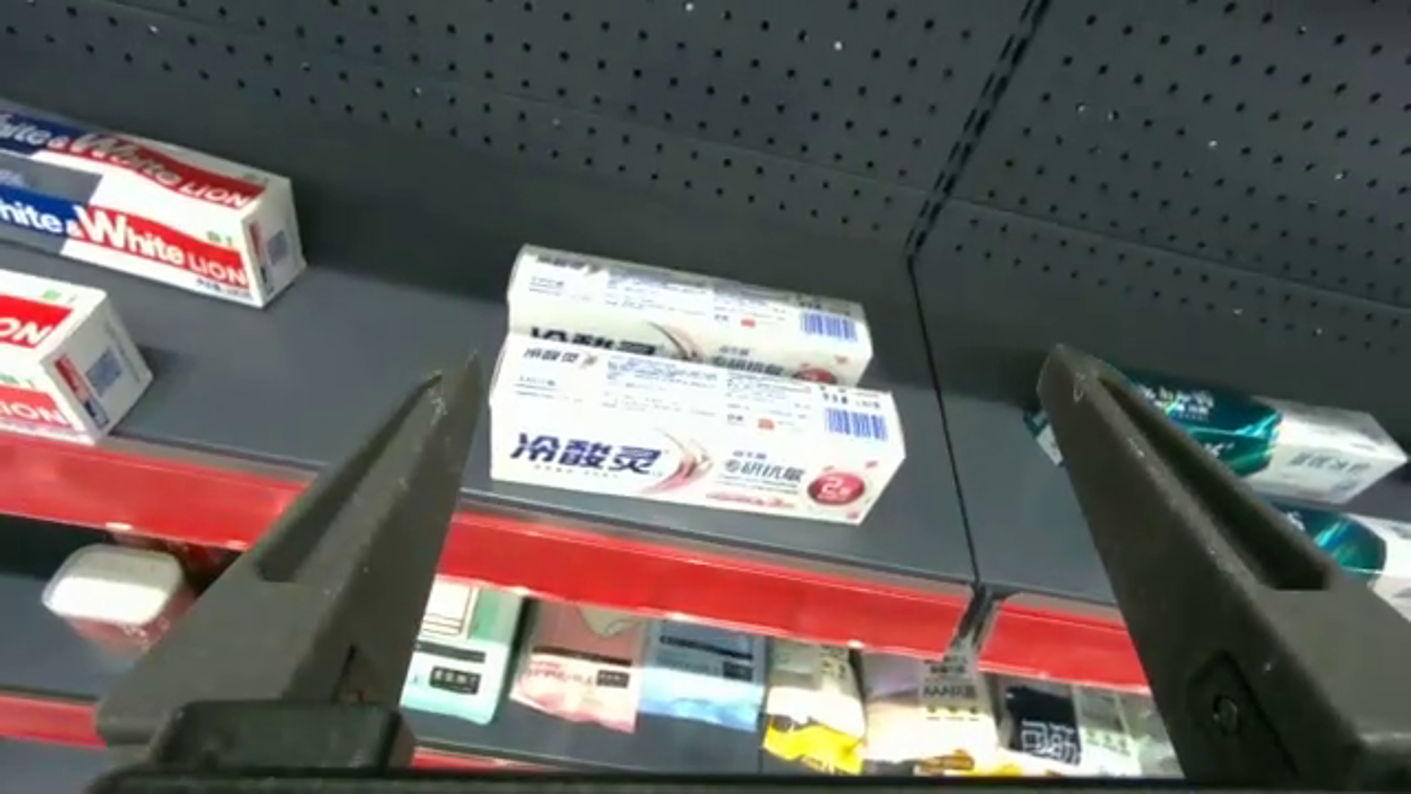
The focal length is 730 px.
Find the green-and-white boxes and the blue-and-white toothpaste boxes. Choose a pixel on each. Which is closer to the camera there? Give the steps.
Green-and-white boxes: at (1301, 440), depth ≈ 43.3 cm
Blue-and-white toothpaste boxes: at (131, 223), depth ≈ 36.6 cm
Comparison: 36.6 < 43.3
Closer to the camera: blue-and-white toothpaste boxes
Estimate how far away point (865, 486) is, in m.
0.343
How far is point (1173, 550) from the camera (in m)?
0.092
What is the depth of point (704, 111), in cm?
52.1
